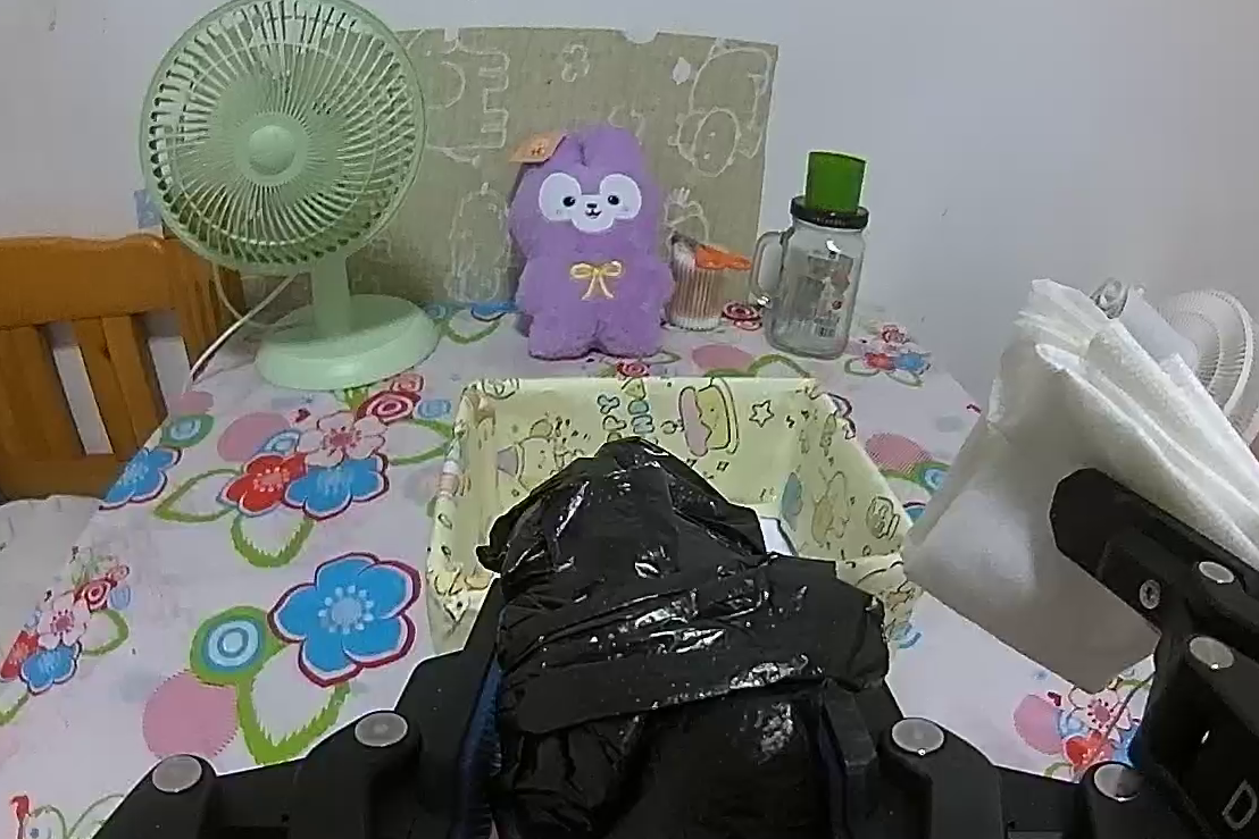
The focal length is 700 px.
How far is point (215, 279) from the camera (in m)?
0.61
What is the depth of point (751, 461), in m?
0.40
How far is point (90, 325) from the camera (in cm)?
61.5
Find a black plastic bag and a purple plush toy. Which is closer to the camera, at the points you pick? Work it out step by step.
Black plastic bag: pixel (657, 796), depth ≈ 7.9 cm
Purple plush toy: pixel (588, 207), depth ≈ 59.1 cm
Comparison: 7.9 < 59.1
Answer: black plastic bag
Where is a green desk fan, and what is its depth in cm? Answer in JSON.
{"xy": [284, 119], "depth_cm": 38.9}
